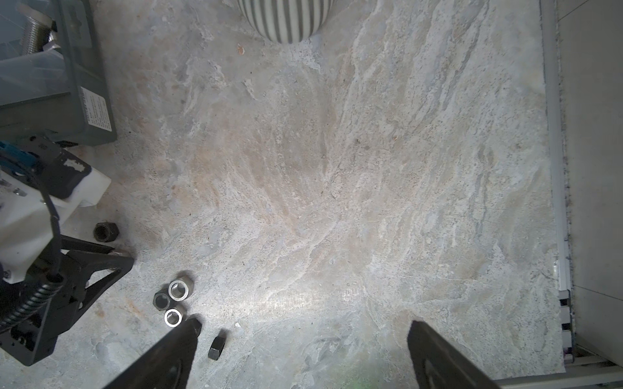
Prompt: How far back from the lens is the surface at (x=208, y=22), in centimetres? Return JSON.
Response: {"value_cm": 25.0}

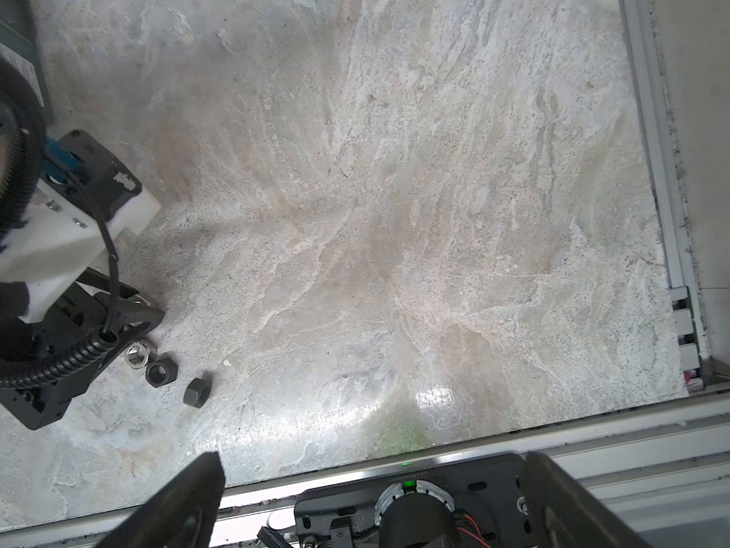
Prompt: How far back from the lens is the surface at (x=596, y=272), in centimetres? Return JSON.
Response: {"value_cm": 25.7}

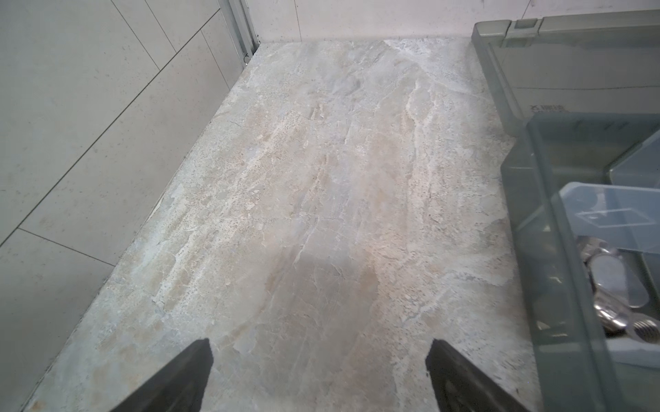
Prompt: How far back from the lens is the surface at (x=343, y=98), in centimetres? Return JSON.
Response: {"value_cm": 27.9}

